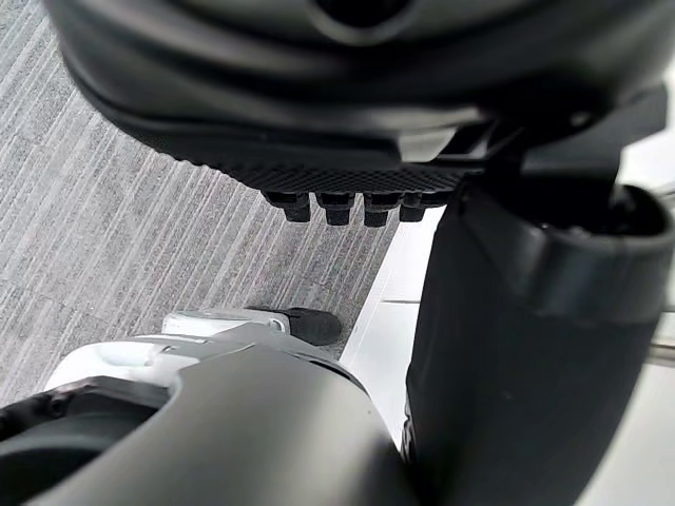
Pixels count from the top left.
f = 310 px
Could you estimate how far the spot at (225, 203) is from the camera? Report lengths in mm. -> 592 millimetres
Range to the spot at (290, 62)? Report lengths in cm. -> 4.4 centimetres
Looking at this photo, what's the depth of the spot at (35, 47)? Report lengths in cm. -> 53.5 centimetres
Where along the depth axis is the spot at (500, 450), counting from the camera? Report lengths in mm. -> 47 millimetres
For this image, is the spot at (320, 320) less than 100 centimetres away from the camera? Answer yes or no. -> yes
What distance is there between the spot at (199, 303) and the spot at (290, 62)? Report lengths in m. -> 0.610 metres
